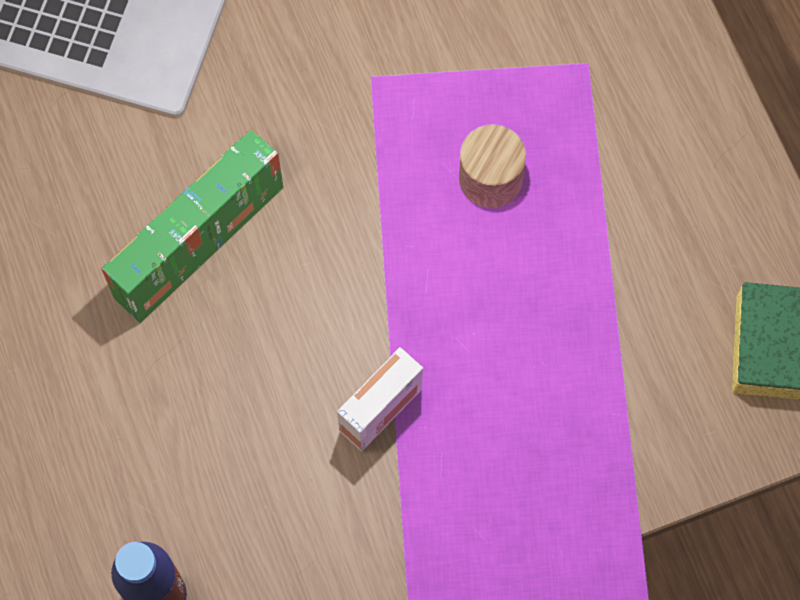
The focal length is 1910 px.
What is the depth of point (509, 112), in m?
1.777
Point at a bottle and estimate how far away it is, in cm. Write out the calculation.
Position in the image: (146, 573)
Opposite edges: (111, 571), (177, 571)
Size in the image = 177 - 111 = 66 px
True size ~ 5.3 cm
Depth = focal length * true size / size in the image = 1910 * 5.3 / 66 = 153.4 cm
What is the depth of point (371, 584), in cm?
163.7
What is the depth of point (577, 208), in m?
1.746
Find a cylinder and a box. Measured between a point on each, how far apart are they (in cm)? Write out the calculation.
Cylinder: at (491, 166), depth ~ 169.8 cm
Box: at (380, 399), depth ~ 161.8 cm
Difference in the image plane ~ 22.5 cm
Depth difference = 169.8 - 161.8 = 8.0 cm
Total distance = sqrt(difference in the image plane**2 + depth difference**2) = sqrt(22.5**2 + 8.0**2) = 23.9 cm
